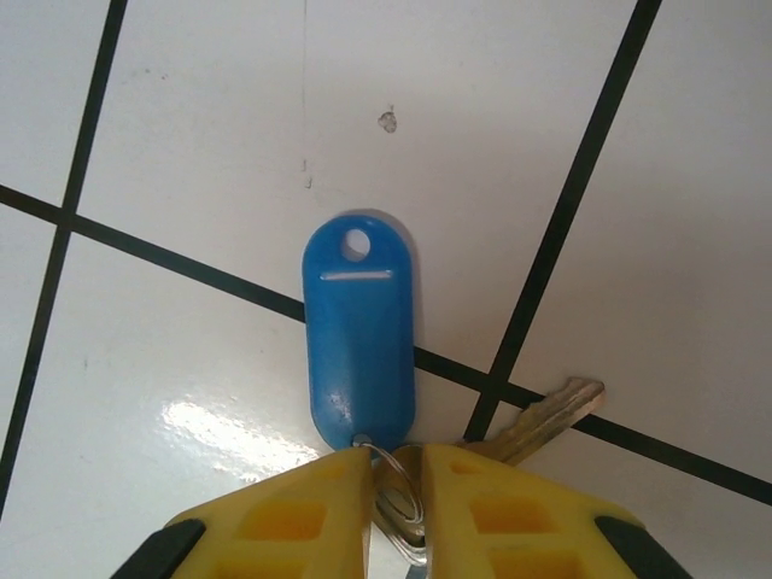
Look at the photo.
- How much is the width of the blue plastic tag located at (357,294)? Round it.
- Approx. 2 cm.
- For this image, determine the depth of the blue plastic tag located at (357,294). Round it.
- Approx. 9 cm.
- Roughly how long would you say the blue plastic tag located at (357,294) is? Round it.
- Approx. 4 cm.
